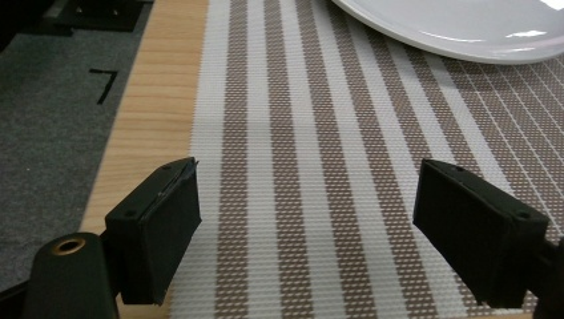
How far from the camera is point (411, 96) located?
0.534 feet

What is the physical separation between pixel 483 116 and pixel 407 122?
0.047 m

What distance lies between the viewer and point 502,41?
190mm

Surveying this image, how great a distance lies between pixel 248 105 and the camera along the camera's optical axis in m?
0.148

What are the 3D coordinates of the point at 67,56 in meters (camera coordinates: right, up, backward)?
(-0.774, 0.372, -1.030)

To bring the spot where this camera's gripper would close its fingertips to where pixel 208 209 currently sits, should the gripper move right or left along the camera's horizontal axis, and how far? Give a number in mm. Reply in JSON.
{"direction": "left", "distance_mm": 39}

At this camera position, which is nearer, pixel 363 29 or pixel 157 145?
pixel 157 145

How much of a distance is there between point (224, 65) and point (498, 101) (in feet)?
0.528

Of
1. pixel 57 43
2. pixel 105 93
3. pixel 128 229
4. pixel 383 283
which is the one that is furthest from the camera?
pixel 57 43

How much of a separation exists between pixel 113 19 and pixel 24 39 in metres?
0.313

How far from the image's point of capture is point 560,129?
0.161m

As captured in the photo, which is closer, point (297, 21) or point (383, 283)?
point (383, 283)

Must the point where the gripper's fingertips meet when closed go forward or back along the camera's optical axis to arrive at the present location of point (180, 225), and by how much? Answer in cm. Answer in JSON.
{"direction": "back", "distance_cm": 3.6}

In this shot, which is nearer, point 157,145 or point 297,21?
point 157,145

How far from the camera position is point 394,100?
16.0 centimetres

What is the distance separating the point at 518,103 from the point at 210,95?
17.8 centimetres

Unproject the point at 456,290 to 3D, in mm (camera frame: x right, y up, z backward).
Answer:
(66, -50, -108)

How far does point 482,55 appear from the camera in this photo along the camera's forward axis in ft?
0.530

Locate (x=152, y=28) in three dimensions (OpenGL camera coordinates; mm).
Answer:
(-78, 79, -173)

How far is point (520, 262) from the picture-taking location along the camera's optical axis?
0.061 metres

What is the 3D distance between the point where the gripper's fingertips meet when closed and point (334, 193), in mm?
19

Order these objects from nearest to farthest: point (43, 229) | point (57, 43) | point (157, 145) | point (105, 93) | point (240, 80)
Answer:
1. point (157, 145)
2. point (240, 80)
3. point (43, 229)
4. point (105, 93)
5. point (57, 43)

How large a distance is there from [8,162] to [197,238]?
3.262ft

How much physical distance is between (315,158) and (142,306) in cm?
8.9

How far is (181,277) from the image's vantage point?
103mm

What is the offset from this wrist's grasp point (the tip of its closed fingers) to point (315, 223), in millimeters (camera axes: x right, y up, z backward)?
(4, -19, -4)

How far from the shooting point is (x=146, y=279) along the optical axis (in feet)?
0.211
